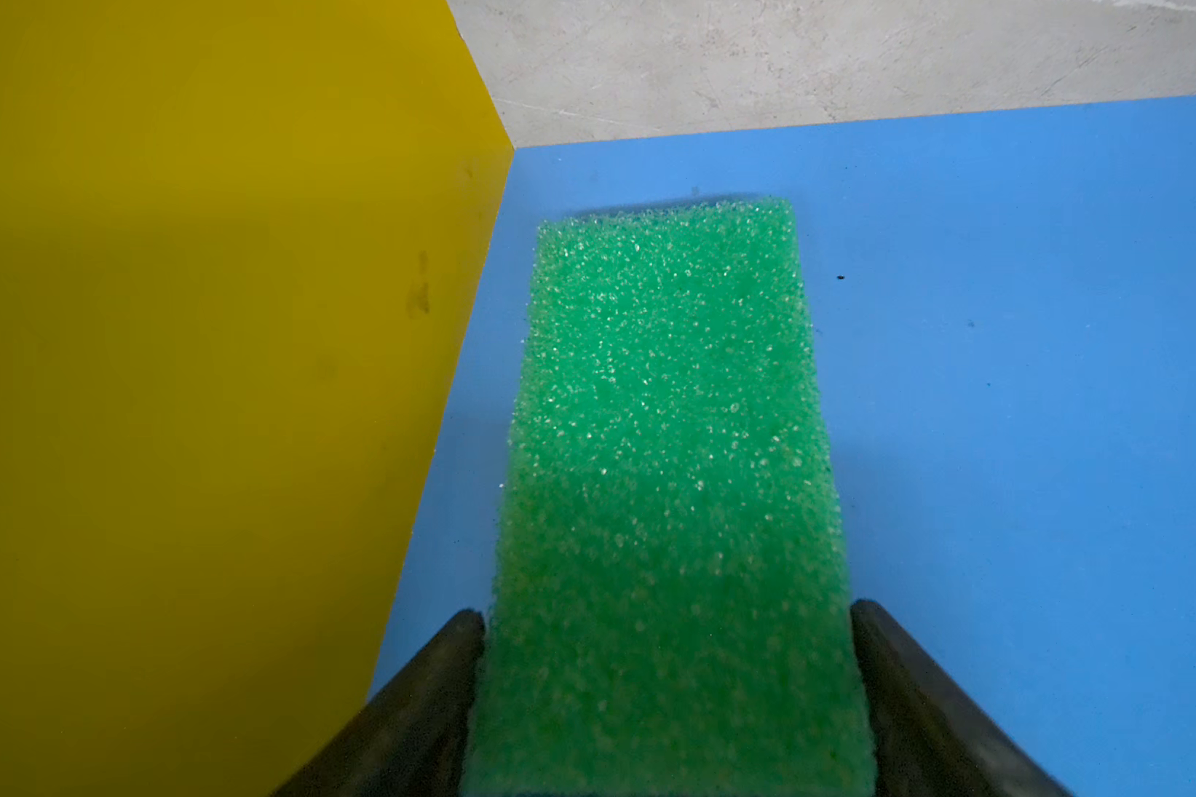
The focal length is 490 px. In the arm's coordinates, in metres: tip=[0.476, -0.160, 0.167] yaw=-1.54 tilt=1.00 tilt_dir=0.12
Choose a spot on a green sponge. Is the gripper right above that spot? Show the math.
Green sponge: pixel (672, 676)
Spot straight below the gripper: (660, 644)
Error right in the image: about 0.004 m
Error up in the image: about -0.005 m
Image right, in the arm's axes = (cos(yaw), sin(yaw)) = (cos(-1.54), sin(-1.54)) = (0.031, -1.000)
Image up, in the arm's axes = (-sin(yaw), cos(yaw)) = (1.000, 0.031)
Move = error right * image right + error up * image up = 0.004 * (0.031, -1.000) + (-0.005) * (1.000, 0.031) = (-0.005, -0.004) m
Target = tip + move = (0.476, -0.160) + (-0.005, -0.004) = (0.471, -0.164) m
Distance to move = sqrt((-0.005)^2 + (-0.004)^2) = 0.006 m
Lined up (within 0.02 m)? 0.006 < 0.02, so yes
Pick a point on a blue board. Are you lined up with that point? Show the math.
Blue board: pixel (1090, 321)
Spot straight below the gripper: (660, 644)
Error right in the image: about 0.107 m
Error up in the image: about 0.065 m
Image right, in the arm's axes = (cos(yaw), sin(yaw)) = (cos(-1.54), sin(-1.54)) = (0.031, -1.000)
Image up, in the arm's axes = (-sin(yaw), cos(yaw)) = (1.000, 0.031)
Move = error right * image right + error up * image up = 0.107 * (0.031, -1.000) + 0.065 * (1.000, 0.031) = (0.068, -0.105) m
Target = tip + move = (0.476, -0.160) + (0.068, -0.105) = (0.544, -0.265) m
Distance to move = sqrt(0.068^2 + (-0.105)^2) = 0.125 m
Lined up (within 0.02 m)? 0.125 >= 0.02, so no
